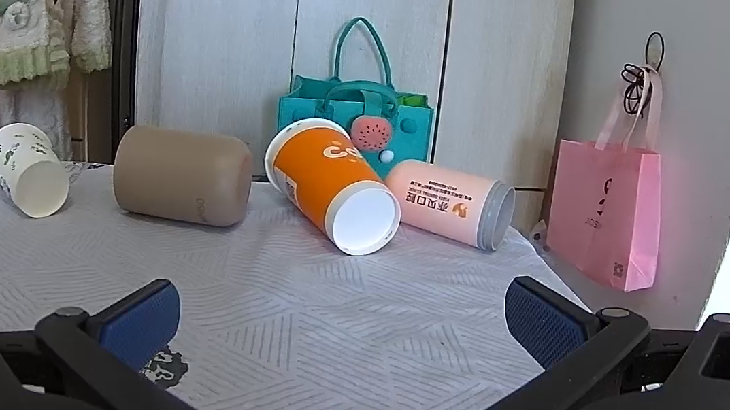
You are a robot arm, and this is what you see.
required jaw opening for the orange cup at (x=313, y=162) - 0.067 meters.
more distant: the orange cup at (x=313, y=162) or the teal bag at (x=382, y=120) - The teal bag.
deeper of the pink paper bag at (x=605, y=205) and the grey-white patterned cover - The pink paper bag.
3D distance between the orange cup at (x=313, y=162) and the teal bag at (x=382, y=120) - 0.531 meters.
